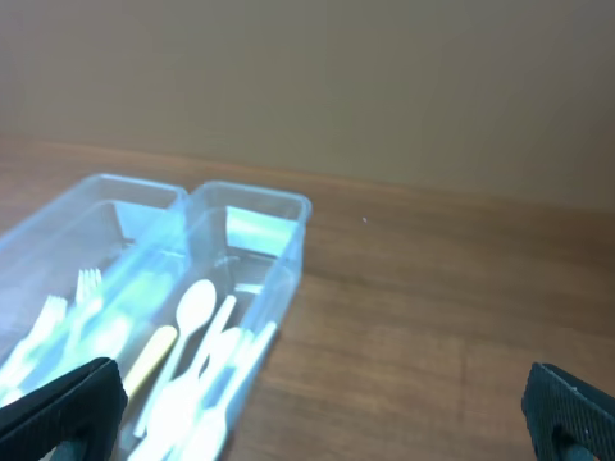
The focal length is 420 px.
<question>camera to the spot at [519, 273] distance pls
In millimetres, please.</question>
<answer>496</answer>
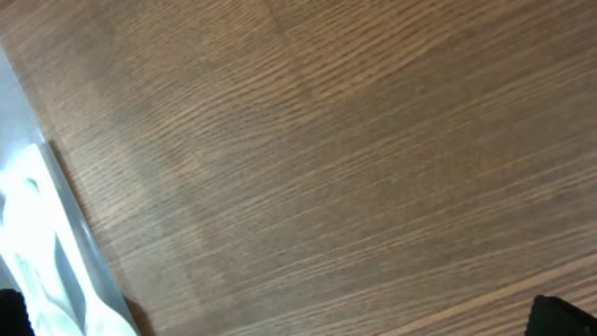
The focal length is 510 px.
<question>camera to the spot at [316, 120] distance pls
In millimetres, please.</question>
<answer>268</answer>
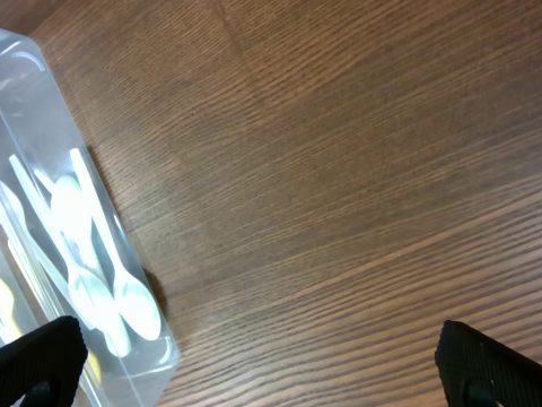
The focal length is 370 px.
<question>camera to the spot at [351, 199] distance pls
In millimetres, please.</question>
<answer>247</answer>
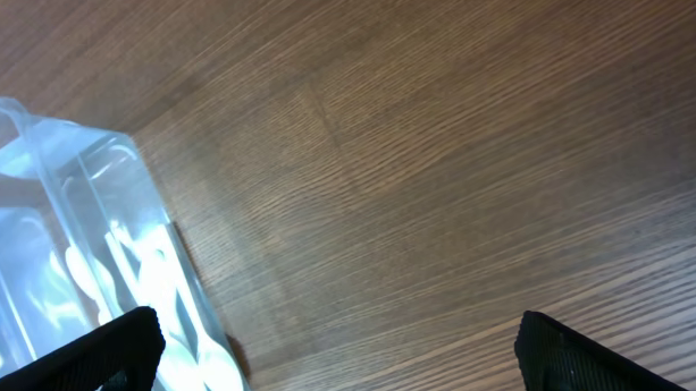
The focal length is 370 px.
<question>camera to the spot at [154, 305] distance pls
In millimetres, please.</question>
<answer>323</answer>
